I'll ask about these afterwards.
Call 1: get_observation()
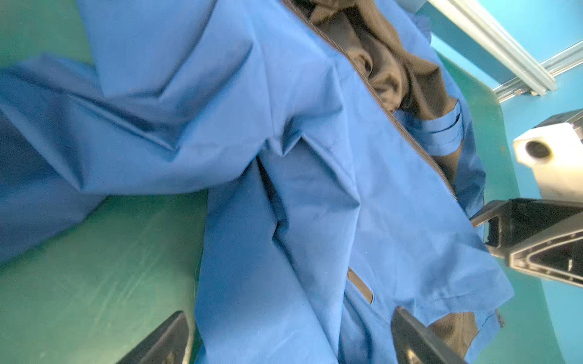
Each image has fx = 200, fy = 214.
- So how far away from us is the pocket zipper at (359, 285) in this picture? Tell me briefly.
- Roughly 216 mm.
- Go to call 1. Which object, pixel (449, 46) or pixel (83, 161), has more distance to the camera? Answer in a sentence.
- Pixel (449, 46) is further.
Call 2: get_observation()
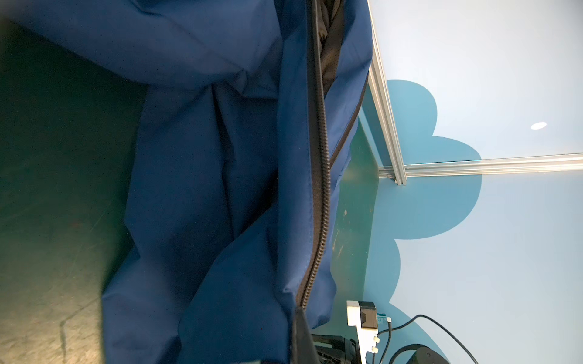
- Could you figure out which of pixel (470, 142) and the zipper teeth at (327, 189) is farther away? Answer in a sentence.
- Pixel (470, 142) is the farther one.
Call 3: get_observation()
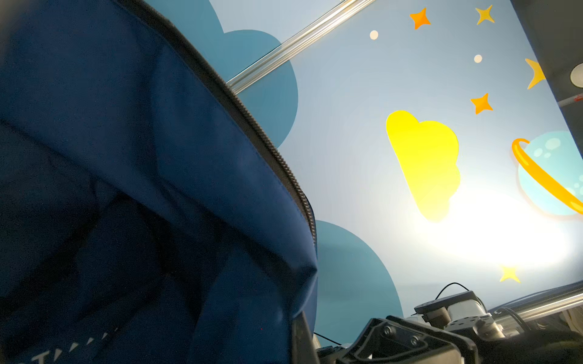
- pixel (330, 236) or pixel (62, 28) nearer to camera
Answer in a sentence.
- That's pixel (62, 28).
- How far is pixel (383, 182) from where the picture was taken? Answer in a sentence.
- That's 677 mm.
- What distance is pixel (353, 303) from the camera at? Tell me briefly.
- 729 mm or so.
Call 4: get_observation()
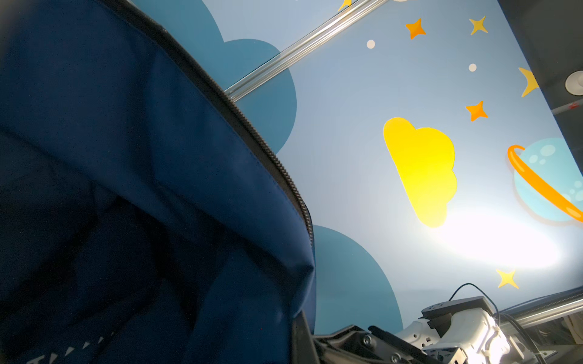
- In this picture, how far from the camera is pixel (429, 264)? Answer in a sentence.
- I'd estimate 669 mm.
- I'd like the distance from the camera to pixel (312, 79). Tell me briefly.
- Maybe 700 mm.
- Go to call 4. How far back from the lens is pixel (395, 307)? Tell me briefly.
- 697 mm.
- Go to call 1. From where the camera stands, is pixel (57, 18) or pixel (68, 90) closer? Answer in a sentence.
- The closer one is pixel (68, 90).
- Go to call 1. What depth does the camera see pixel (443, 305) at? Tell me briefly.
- Estimated at 238 mm.
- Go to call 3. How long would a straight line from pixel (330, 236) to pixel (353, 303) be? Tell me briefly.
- 238 mm
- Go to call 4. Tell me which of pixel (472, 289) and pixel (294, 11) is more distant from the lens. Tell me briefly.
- Pixel (472, 289), I'd say.
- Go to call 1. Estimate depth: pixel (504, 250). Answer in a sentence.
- It's roughly 223 mm from the lens.
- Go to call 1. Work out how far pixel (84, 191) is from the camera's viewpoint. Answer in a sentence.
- It's about 123 mm away.
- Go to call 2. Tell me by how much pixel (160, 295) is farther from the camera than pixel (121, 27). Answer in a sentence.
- Depth difference is 62 mm.
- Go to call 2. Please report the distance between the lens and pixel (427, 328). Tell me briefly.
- 636 mm from the camera.
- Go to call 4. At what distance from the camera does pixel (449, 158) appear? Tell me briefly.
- Estimated at 640 mm.
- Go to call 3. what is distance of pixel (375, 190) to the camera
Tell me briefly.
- Approximately 683 mm.
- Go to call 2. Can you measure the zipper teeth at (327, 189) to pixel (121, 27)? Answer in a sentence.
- The distance is about 129 mm.
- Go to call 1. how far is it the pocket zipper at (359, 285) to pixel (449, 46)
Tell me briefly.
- 567 mm or so.
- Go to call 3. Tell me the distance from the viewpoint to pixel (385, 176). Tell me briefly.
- 674 mm, roughly.
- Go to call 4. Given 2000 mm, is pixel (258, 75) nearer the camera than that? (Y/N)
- Y
